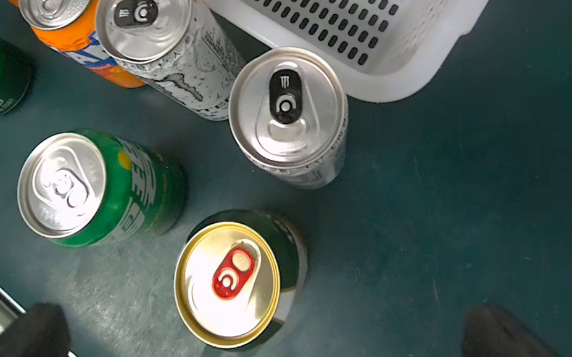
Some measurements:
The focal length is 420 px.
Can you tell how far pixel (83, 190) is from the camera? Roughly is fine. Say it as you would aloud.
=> two hundred thirty-one millimetres
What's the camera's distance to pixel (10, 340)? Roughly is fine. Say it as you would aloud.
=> seventy-nine millimetres
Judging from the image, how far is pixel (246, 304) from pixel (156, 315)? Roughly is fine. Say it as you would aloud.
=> one hundred fifty-one millimetres
